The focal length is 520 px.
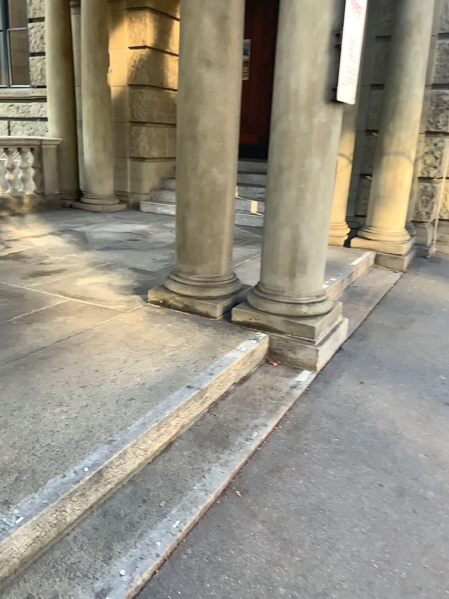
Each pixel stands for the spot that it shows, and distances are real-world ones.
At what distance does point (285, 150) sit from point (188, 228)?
841 millimetres

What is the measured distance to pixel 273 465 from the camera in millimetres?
2277

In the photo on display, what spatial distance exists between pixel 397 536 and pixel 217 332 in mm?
1602

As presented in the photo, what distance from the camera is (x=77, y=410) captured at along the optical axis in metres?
2.24

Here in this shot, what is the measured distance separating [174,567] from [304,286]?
6.36 ft

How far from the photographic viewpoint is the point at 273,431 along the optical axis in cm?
252

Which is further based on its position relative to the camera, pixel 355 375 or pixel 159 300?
pixel 159 300

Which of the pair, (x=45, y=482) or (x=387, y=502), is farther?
(x=387, y=502)

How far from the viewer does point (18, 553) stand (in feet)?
5.26

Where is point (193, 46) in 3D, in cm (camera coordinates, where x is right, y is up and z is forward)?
(-19, 153, 310)

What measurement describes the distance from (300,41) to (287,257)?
1.23 m

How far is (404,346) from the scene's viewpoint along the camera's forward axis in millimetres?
3620

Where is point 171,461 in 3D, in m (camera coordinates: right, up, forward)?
(-0.22, -0.69, 2.20)

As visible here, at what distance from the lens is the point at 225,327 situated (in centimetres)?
331

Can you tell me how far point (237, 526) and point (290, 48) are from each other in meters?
2.47

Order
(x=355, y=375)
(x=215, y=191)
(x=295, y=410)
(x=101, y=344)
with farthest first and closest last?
(x=215, y=191) > (x=355, y=375) > (x=101, y=344) > (x=295, y=410)

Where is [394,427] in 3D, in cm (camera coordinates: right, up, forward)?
(87, -65, 264)

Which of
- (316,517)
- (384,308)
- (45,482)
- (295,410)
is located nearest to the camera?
(45,482)

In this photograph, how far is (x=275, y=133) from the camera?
3066mm

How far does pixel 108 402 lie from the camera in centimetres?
232

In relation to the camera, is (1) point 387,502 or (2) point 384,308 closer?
(1) point 387,502

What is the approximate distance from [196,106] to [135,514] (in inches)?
94.2

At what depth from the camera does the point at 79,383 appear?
2475 mm
